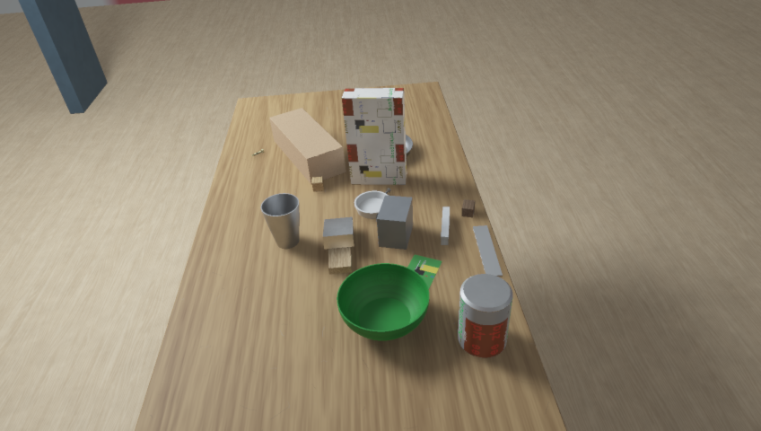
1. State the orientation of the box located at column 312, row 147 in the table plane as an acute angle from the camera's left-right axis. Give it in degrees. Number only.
60
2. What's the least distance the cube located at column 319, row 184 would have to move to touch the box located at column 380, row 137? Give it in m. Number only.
0.060
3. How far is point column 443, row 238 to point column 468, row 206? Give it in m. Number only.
0.103
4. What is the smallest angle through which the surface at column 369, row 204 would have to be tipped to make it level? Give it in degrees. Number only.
1
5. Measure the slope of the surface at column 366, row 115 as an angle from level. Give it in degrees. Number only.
90
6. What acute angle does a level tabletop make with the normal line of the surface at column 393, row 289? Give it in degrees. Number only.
46
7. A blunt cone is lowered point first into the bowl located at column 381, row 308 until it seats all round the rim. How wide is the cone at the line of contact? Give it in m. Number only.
0.141
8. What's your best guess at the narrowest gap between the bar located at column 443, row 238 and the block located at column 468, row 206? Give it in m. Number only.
0.024
